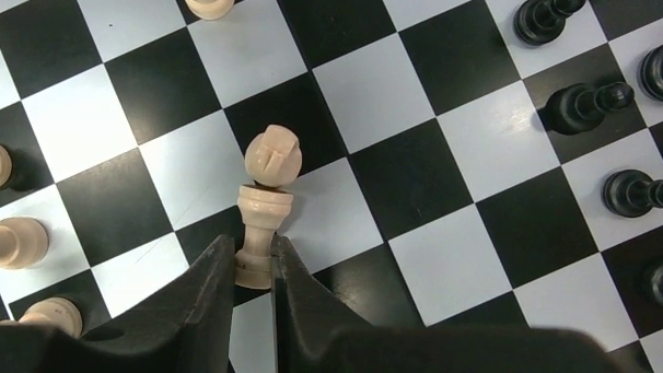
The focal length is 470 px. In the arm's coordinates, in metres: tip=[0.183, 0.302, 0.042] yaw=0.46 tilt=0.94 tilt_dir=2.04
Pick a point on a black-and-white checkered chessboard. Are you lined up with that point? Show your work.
Black-and-white checkered chessboard: at (45, 51)
Spot straight below the gripper: (252, 248)
Gap right in the picture ≈ -0.073 m
Gap up in the picture ≈ 0.066 m
Picture right, in the arm's axes = (cos(yaw), sin(yaw)) = (cos(0.46), sin(0.46)) = (0.896, 0.444)
Picture up, in the arm's axes = (-sin(yaw), cos(yaw)) = (-0.444, 0.896)
Move = gap right × picture right + gap up × picture up = -0.073 × (0.896, 0.444) + 0.066 × (-0.444, 0.896) = (-0.095, 0.027) m
New position = tip + move = (0.183, 0.302) + (-0.095, 0.027) = (0.088, 0.329) m
Distance to move = √((-0.095)² + 0.027²) = 0.099 m
Lined up (within 0.02 m)? 0.099 ≥ 0.02, so no
